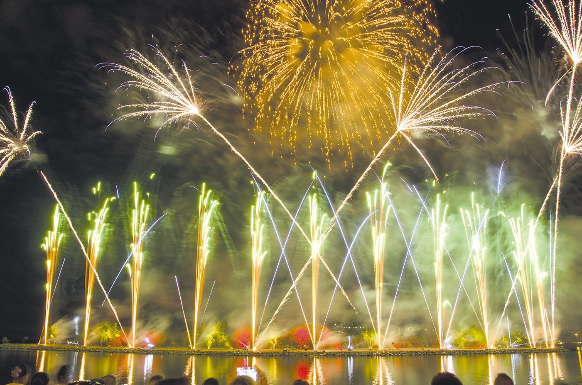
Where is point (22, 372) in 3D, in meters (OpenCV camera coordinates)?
(-3.98, 2.69, 6.63)

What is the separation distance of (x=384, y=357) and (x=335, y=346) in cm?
1177

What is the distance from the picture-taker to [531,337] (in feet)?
219

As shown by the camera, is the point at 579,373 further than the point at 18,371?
Yes

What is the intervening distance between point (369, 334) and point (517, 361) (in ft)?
79.3

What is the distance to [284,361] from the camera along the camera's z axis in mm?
44043

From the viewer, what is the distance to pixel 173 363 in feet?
134

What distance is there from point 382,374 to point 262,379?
99.2ft

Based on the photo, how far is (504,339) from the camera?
68381 mm

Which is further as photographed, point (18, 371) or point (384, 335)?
point (384, 335)

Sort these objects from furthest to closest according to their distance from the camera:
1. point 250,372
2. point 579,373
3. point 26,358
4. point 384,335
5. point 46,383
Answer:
point 384,335 > point 26,358 > point 579,373 > point 250,372 > point 46,383

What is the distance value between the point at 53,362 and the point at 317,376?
24658 mm

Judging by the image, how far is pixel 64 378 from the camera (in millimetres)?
7001

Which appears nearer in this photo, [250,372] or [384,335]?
[250,372]

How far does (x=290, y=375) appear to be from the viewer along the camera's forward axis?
103 ft

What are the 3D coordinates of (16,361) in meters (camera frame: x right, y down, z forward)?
(-25.85, 15.97, 42.11)

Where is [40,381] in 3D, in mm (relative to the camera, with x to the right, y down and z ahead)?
(-3042, 2299, 5429)

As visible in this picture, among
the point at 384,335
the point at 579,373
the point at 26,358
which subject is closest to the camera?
the point at 579,373

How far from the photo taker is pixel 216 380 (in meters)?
4.84

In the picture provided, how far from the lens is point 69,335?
6822 cm

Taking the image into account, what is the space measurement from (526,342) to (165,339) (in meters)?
53.2

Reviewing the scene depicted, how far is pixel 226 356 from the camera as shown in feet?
169

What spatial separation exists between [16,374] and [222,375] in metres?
25.5
